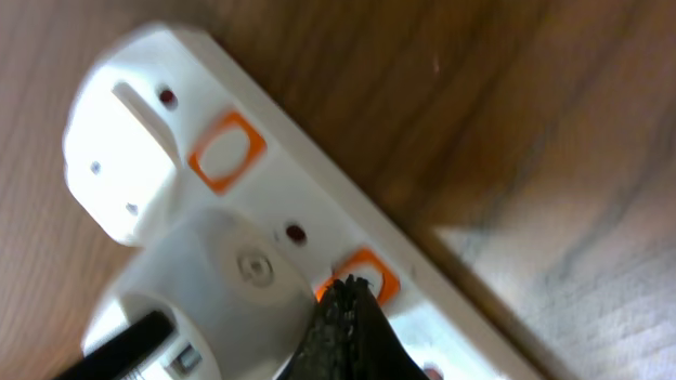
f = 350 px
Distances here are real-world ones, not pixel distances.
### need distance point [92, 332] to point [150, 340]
3.3cm.

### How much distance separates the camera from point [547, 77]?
8.8cm.

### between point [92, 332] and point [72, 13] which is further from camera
Point [72, 13].

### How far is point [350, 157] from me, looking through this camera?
11.5cm.

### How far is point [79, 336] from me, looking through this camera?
21.8cm.

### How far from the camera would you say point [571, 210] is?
9.5cm.

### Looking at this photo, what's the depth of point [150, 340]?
7.3cm.

